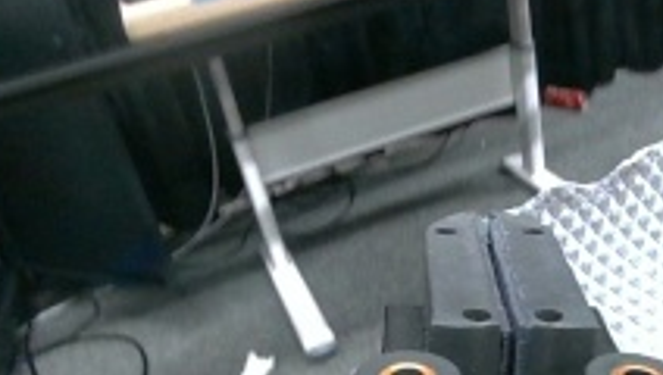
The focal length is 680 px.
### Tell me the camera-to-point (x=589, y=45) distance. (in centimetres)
224 centimeters

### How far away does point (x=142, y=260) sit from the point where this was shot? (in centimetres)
155 centimeters

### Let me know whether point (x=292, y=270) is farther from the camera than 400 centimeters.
nope

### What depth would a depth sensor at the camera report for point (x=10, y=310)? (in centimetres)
170 centimeters

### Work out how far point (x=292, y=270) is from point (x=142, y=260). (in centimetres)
34 centimeters

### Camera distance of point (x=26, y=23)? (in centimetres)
135 centimeters

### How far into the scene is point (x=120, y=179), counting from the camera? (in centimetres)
144 centimeters

